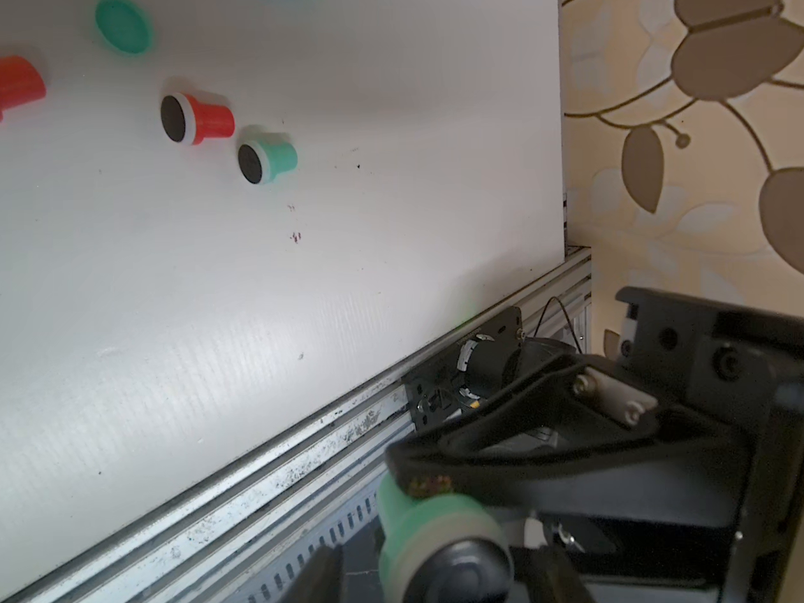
Interpolating halfway from the green stamp toward the loose green cap @ (124, 23), is the new point to the left or right of where you started?
[a] right
[b] left
-> b
If this photo were flipped top-to-bottom, which side of the green stamp would the loose green cap @ (124, 23) be on: left or right?
[a] left
[b] right
-> a
If a fog effect that thickens with distance were added to this image, which of the green stamp or the loose green cap @ (124, 23) would look more washed out?
[a] the loose green cap
[b] the green stamp
-> a
When painting this scene from back to front, would the green stamp be painted after the loose green cap @ (124, 23)?
[a] yes
[b] no
-> a
